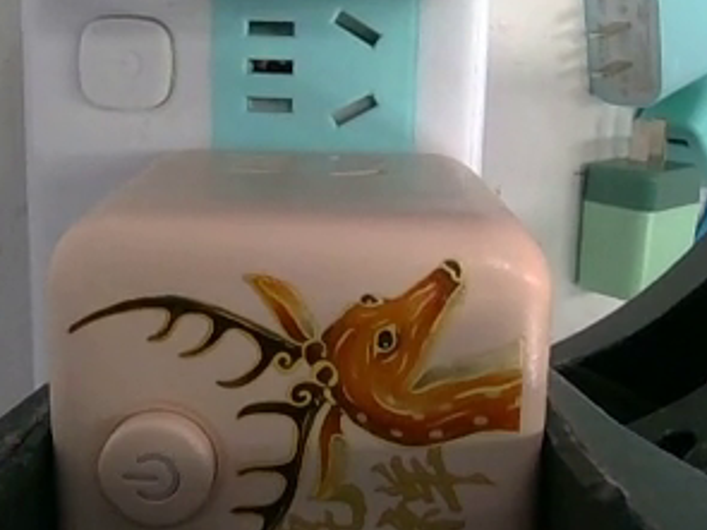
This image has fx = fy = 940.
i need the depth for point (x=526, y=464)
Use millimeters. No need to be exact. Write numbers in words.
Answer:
one hundred four millimetres
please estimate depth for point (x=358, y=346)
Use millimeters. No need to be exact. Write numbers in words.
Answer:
one hundred millimetres
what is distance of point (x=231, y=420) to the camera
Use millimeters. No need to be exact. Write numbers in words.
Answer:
one hundred one millimetres
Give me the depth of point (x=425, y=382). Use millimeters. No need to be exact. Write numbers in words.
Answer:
one hundred one millimetres
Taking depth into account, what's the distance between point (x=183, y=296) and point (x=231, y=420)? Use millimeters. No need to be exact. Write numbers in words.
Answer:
fourteen millimetres
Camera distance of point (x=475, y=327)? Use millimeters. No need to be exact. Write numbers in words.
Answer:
one hundred millimetres
